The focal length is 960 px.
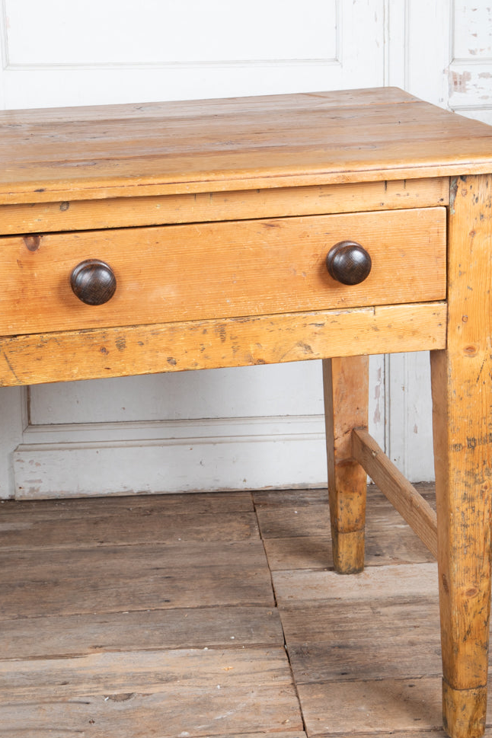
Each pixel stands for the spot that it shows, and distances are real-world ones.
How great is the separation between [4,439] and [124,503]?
13.0 inches

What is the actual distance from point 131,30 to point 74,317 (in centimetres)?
116

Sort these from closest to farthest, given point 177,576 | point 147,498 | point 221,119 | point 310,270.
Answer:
point 310,270 < point 221,119 < point 177,576 < point 147,498

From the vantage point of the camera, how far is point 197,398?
2.39 meters

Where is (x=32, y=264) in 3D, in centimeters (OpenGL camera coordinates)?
(-27, 13, -122)

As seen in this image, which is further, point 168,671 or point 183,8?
point 183,8

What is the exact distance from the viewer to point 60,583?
2.00m

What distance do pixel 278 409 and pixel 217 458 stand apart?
0.64ft

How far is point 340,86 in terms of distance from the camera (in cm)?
221

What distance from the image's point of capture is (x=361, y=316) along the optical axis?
1.30m

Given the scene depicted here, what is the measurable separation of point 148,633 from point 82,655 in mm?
128

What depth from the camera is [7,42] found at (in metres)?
2.16

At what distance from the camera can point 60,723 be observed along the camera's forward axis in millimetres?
1567

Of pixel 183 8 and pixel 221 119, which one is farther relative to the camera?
pixel 183 8

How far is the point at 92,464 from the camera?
240 cm

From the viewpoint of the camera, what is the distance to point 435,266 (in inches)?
50.9

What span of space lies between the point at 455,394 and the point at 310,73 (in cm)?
113

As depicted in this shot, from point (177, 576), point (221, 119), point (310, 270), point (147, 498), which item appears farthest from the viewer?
point (147, 498)

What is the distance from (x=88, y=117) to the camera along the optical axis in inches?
67.6

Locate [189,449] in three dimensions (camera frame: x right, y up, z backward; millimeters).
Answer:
(-140, -200, -2406)

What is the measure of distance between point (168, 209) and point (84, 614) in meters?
0.96

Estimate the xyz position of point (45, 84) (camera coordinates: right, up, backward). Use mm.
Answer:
(-463, 655, -2191)
